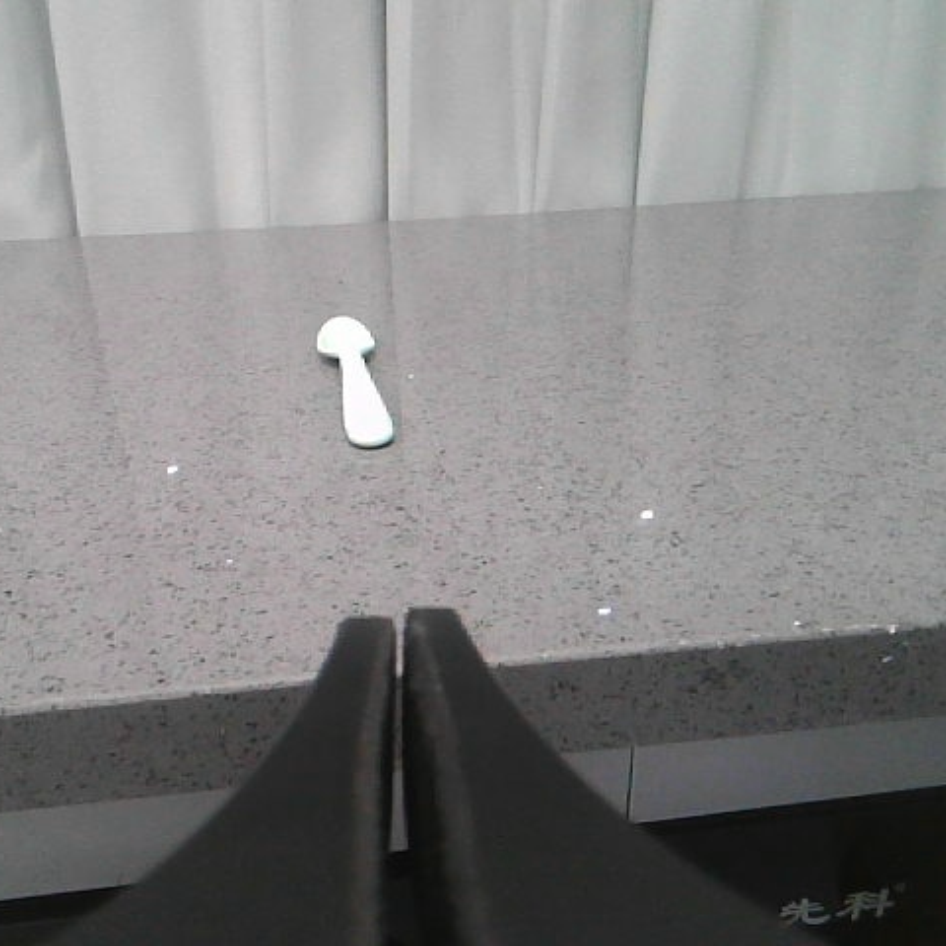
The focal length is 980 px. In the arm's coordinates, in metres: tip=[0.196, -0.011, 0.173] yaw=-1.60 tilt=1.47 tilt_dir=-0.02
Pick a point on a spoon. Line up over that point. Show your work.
Spoon: at (345, 339)
Spot straight below the gripper: below the picture
Offset right in the picture ≈ -0.020 m
Offset up in the picture ≈ 0.420 m
Picture right, in the arm's axes = (cos(yaw), sin(yaw)) = (cos(-1.60), sin(-1.60)) = (-0.029, -1.000)
Picture up, in the arm's axes = (-sin(yaw), cos(yaw)) = (1.000, -0.029)
Move = offset right · picture right + offset up · picture up = -0.020 · (-0.029, -1.000) + 0.420 · (1.000, -0.029) = (0.421, 0.008) m
Target = tip + move = (0.196, -0.011) + (0.421, 0.008) = (0.617, -0.003) m
Length of the move = √(0.421² + 0.008²) = 0.421 m
Lined up before moving (within 0.02 m)? 0.421 ≥ 0.02, so no
